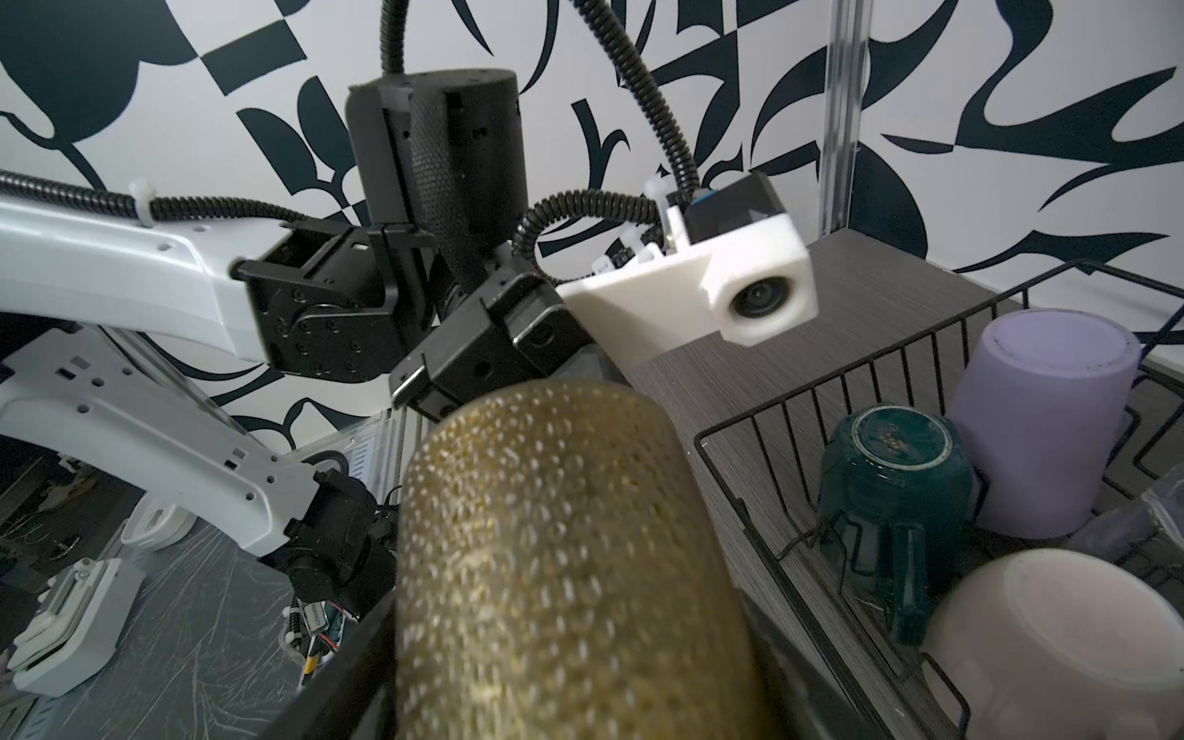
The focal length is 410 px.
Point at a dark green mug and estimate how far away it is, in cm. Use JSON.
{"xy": [898, 489], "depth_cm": 23.1}
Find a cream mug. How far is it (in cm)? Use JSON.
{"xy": [1054, 638], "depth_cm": 17.3}
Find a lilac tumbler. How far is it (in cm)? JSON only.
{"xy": [1054, 363], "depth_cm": 22.9}
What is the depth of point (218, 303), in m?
0.201
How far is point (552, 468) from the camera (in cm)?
7.0
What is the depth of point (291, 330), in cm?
20.3
